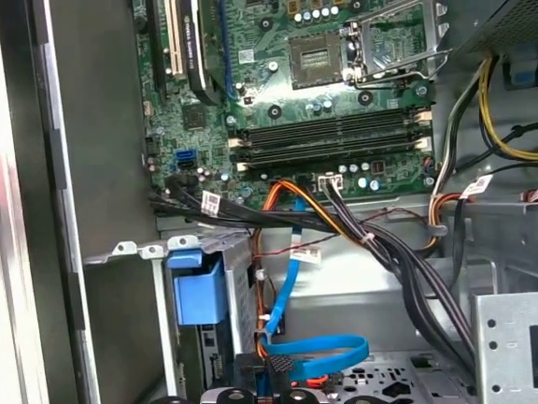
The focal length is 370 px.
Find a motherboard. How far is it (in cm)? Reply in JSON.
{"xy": [256, 97], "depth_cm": 32.3}
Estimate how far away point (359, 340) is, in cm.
19.5
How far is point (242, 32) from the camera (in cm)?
32.2
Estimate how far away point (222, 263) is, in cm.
20.7
